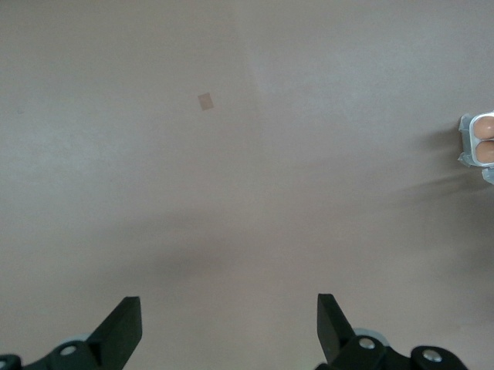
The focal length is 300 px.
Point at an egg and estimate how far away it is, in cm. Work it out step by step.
Position in the image: (481, 127)
Edges: (483, 116), (483, 139)
Apparent span = 139 − 116 = 23 px
Actual span ≈ 4.1 cm
Distance = focal length × actual span ÷ apparent span = 300 × 4.1 ÷ 23 = 53.5 cm
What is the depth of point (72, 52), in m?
0.573
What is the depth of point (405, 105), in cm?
57.5
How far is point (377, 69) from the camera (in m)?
0.566
